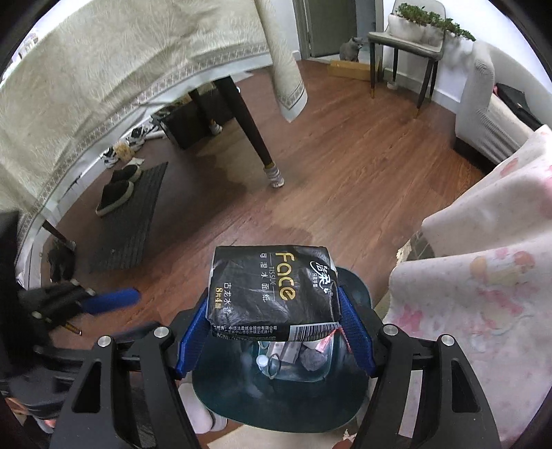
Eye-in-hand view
The camera depth at the dark leg at pixel (255, 138) is 22.0 in.
The distance from the dark leg at pixel (255, 138) to point (370, 227) is 16.7 in.
Point (397, 155) has a depth from the camera of 28.5 in.
Of the two, point (291, 233) and point (314, 107), the farther is point (314, 107).
Seen from the camera, point (400, 80) lies at a depth of 41.1 in.
The camera depth at point (196, 284) is 23.2 in.
The real-world distance between point (314, 107) and point (400, 80) is approximately 33.4 in.
